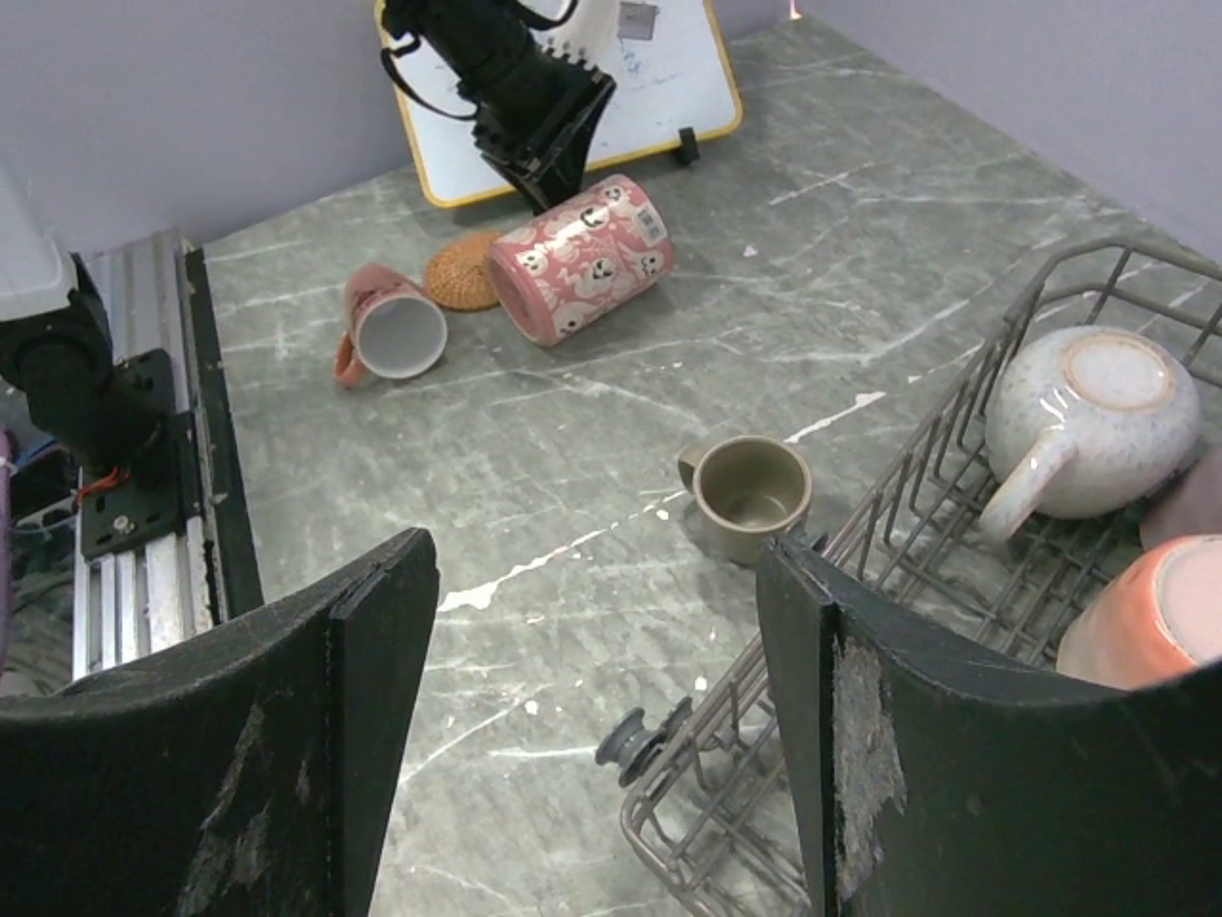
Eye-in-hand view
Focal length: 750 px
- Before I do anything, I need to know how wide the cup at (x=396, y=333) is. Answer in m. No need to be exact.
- 0.07m, roughly.
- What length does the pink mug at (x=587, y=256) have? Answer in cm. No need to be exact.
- close to 14cm
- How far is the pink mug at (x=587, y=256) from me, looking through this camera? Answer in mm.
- It's 538mm away.
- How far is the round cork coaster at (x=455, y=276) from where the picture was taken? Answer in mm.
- Maybe 641mm.
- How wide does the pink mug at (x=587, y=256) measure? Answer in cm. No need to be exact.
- I'd put it at 8cm.
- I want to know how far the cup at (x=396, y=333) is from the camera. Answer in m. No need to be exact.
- I'd estimate 0.56m.
